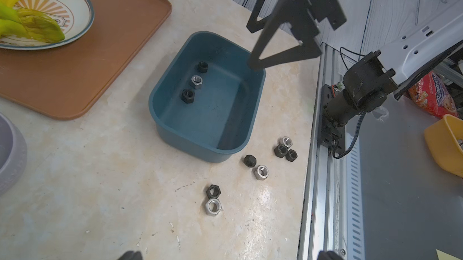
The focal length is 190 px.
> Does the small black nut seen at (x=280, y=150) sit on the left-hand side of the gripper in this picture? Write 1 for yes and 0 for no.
0
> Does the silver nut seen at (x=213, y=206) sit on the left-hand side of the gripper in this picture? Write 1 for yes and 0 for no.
1
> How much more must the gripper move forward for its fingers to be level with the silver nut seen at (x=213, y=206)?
16.6 cm.
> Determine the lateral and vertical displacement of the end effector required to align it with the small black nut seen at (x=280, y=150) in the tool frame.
Right: 11.6 cm and down: 8.9 cm.
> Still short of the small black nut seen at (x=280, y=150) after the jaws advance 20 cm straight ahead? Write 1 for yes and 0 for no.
1
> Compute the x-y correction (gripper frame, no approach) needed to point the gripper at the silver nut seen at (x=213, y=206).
Left: 1.7 cm and down: 12.3 cm.
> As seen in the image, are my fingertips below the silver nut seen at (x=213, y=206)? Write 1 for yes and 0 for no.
1.
